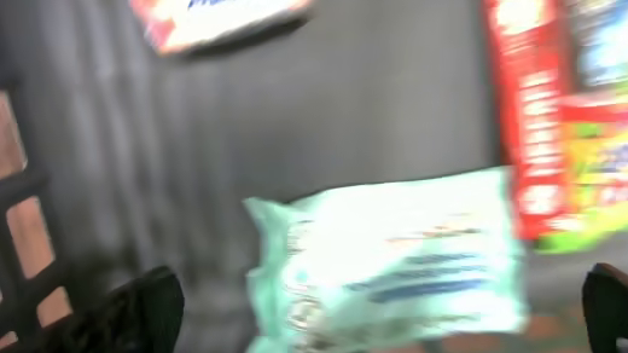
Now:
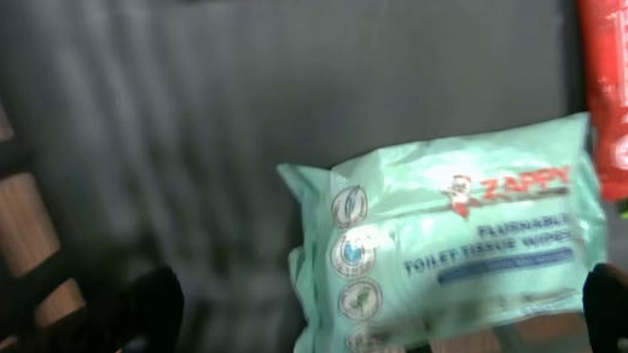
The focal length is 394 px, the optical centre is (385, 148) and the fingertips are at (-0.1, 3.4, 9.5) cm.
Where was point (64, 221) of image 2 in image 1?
[61, 237]
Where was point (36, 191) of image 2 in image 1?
[41, 213]
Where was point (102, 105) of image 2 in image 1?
[103, 142]
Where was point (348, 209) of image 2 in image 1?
[301, 238]
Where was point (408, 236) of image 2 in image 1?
[348, 263]
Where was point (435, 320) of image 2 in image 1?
[368, 335]
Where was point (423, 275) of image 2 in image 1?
[359, 295]
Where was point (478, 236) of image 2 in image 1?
[408, 265]
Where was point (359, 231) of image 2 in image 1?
[308, 256]
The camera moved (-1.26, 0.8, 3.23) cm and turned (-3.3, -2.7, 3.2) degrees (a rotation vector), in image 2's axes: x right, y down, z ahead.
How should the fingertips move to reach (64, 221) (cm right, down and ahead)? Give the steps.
Match in image 1: (61, 237)
Lens distortion: small
Without the rotation = (61, 237) rotated by (3.3, 2.7, -3.2) degrees = (99, 227)
Shift in x = 99 − 64 = 35 px
Pixels from centre = 99 − 385 = -286 px
Depth = (focal length × move right − pixels from centre × move ahead) / shift = (394 × (-1.26) − (-286) × 3.23) / 35 = (-496.44 − (-923.78)) / 35 = 427.34 / 35 = 12.2 cm
Right of the camera ≈ -10.1 cm
Down from the camera ≈ 2.3 cm
Offset = (right, down, depth) − fingertips = (-10.1, 2.3, 12.2) − (-0.1, 3.4, 9.5) = (-10.0, -1.1, 2.7) cm
Between the fingers? no
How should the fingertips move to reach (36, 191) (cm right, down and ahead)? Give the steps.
Match in image 1: (41, 213)
Lens distortion: small
Without the rotation = (41, 213) rotated by (3.3, 2.7, -3.2) degrees = (79, 206)
Shift in x = 79 − 36 = 43 px
Pixels from centre = 79 − 385 = -306 px
Depth = (focal length × move right − pixels from centre × move ahead) / shift = (394 × (-1.26) − (-306) × 3.23) / 43 = (-496.44 − (-988.38)) / 43 = 491.94 / 43 = 11.4 cm
Right of the camera ≈ -10.3 cm
Down from the camera ≈ 1.3 cm
Offset = (right, down, depth) − fingertips = (-10.3, 1.3, 11.4) − (-0.1, 3.4, 9.5) = (-10.2, -2.1, 1.9) cm
Between the fingers? no
